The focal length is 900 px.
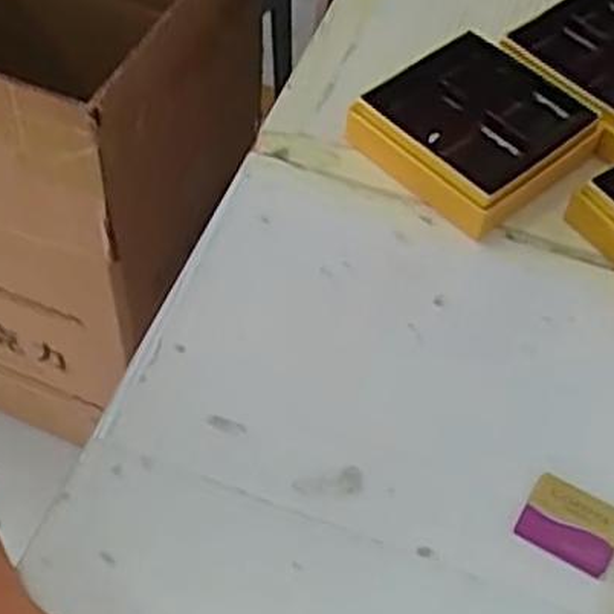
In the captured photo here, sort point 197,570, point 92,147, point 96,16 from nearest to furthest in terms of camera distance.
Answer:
point 197,570
point 92,147
point 96,16

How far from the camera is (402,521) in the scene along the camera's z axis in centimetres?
37.7

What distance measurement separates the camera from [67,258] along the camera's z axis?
2.848 feet

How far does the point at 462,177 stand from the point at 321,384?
0.128 meters

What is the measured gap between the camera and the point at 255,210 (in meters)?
0.483

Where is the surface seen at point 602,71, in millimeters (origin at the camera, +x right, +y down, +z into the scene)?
(168, -133, 532)

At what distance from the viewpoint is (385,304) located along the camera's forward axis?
45.0cm

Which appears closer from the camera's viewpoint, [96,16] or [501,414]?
[501,414]

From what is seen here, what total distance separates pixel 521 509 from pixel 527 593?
0.036m

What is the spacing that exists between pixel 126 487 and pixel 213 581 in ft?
0.186

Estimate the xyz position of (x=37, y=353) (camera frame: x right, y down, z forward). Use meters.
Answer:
(-0.322, 0.057, 1.067)

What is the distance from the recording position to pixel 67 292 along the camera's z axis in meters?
0.920

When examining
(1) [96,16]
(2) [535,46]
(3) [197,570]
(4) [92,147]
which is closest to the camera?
(3) [197,570]

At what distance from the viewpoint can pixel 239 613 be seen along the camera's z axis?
350 mm

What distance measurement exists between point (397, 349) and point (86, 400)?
2.495ft

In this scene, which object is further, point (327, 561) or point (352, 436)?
point (352, 436)

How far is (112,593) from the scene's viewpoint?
1.160 ft

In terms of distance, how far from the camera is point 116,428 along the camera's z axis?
395 millimetres

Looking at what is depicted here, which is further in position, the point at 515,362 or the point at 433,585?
the point at 515,362

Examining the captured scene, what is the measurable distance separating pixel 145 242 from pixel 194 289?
0.360 metres

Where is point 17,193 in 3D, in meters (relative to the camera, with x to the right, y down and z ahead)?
(-0.264, -0.102, 0.827)

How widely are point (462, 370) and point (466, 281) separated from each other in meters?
0.053

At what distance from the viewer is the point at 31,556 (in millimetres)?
358
